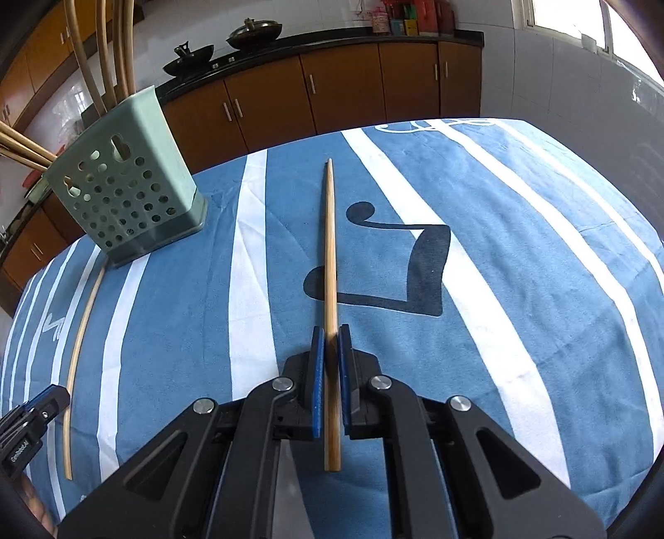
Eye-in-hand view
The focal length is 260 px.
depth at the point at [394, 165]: 246 mm.
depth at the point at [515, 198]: 189 mm.
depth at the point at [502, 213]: 178 mm.
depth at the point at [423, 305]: 140 mm.
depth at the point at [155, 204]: 190 mm.
